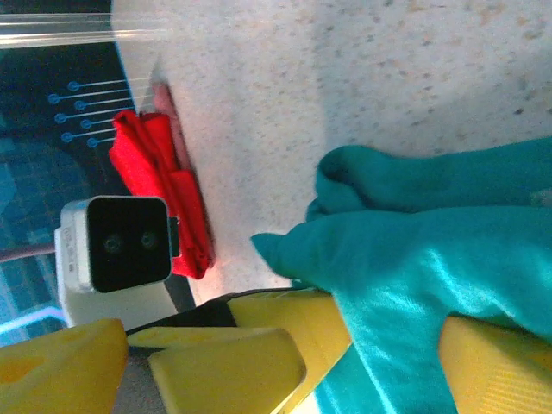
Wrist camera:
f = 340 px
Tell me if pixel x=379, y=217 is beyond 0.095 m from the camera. Yes
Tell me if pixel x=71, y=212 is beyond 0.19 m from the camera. No
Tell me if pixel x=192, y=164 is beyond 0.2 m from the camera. Yes
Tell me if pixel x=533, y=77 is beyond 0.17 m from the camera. No
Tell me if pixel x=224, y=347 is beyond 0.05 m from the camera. Yes
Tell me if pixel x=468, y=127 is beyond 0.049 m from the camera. Yes
